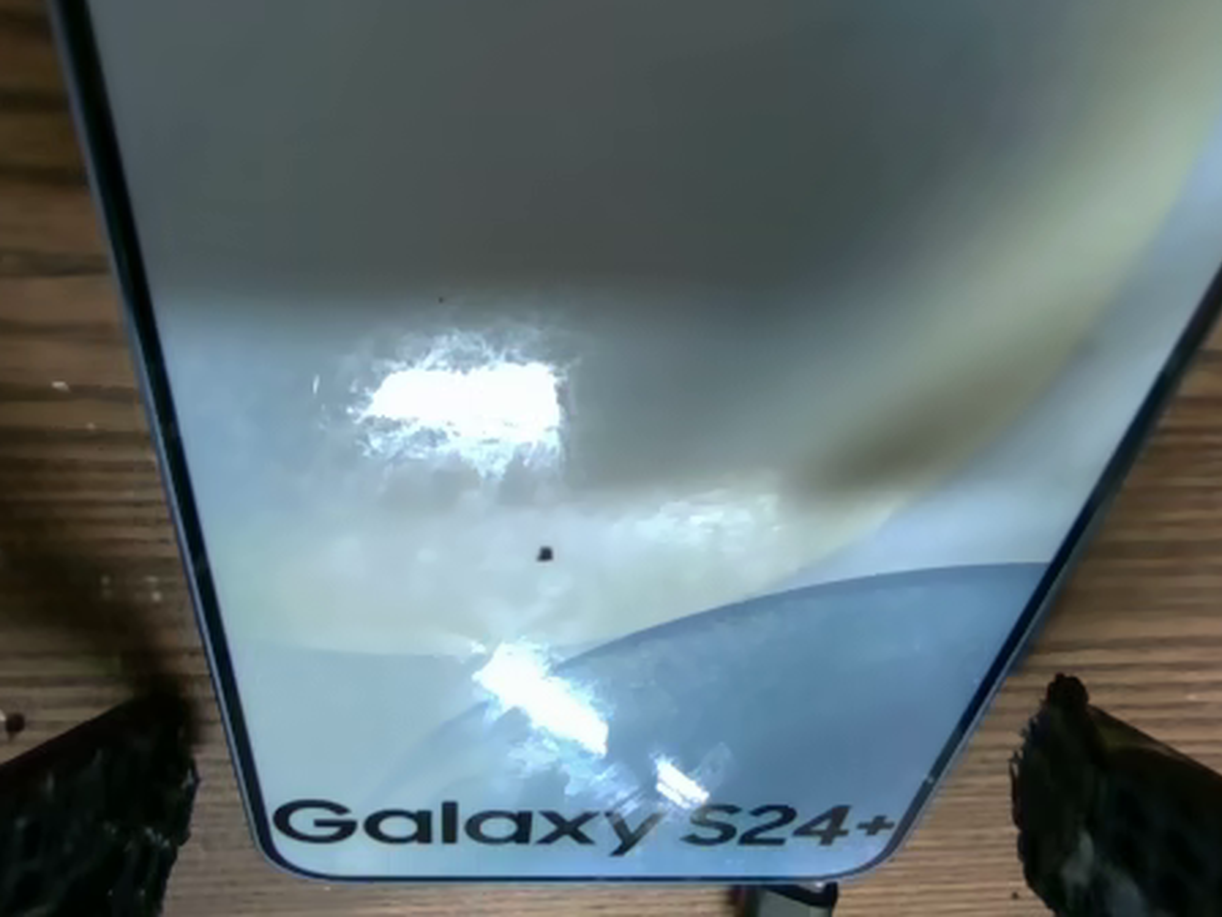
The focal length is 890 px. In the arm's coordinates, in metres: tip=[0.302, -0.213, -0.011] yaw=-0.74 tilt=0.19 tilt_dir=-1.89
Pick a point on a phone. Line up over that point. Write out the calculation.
Phone: pixel (683, 257)
Where the gripper would land: (606, 741)
Gap right in the picture ≈ 0.005 m
Gap up in the picture ≈ 0.057 m
Picture right, in the arm's axes = (cos(yaw), sin(yaw)) = (cos(-0.74), sin(-0.74)) = (0.738, -0.674)
Picture up, in the arm's axes = (-sin(yaw), cos(yaw)) = (0.674, 0.738)
Move = gap right × picture right + gap up × picture up = 0.005 × (0.738, -0.674) + 0.057 × (0.674, 0.738) = (0.042, 0.039) m
New position = tip + move = (0.302, -0.213) + (0.042, 0.039) = (0.344, -0.174) m
Distance to move = √(0.042² + 0.039²) = 0.057 m
Lined up to begin with (within 0.02 m)? 0.057 ≥ 0.02, so no
